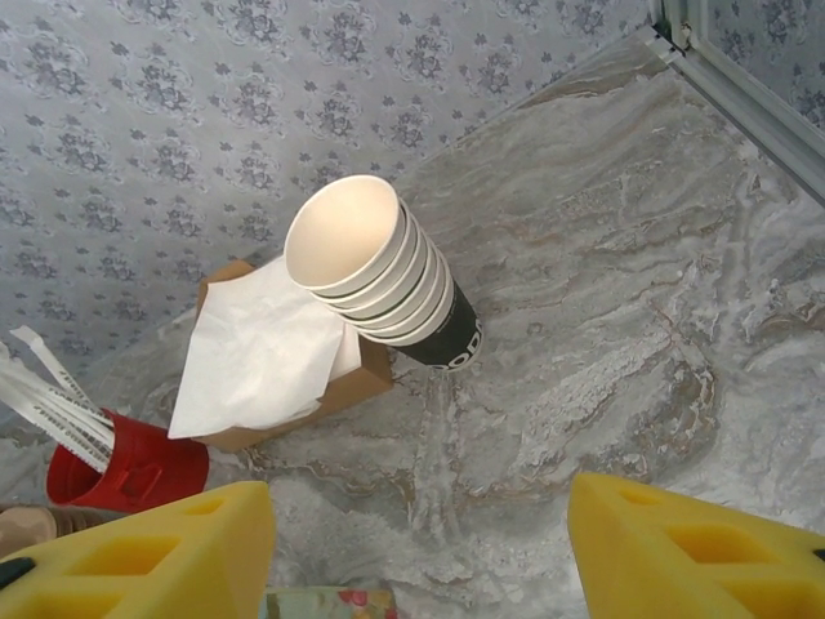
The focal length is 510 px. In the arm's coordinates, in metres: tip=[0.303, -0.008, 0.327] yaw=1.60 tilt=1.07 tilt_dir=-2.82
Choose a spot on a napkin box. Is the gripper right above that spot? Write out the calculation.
Napkin box: at (368, 381)
Spot straight below the gripper: (640, 583)
Gap right in the picture ~ -0.194 m
Gap up in the picture ~ 0.172 m
Picture right, in the arm's axes = (cos(yaw), sin(yaw)) = (cos(1.60), sin(1.60)) = (-0.029, 1.000)
Picture up, in the arm's axes = (-sin(yaw), cos(yaw)) = (-1.000, -0.029)
Move = gap right * picture right + gap up * picture up = -0.194 * (-0.029, 1.000) + 0.172 * (-1.000, -0.029) = (-0.166, -0.199) m
New position = tip + move = (0.303, -0.008) + (-0.166, -0.199) = (0.137, -0.207) m
Length of the move = sqrt((-0.166)**2 + (-0.199)**2) = 0.259 m
Lined up (within 0.02 m)? 0.259 >= 0.02, so no
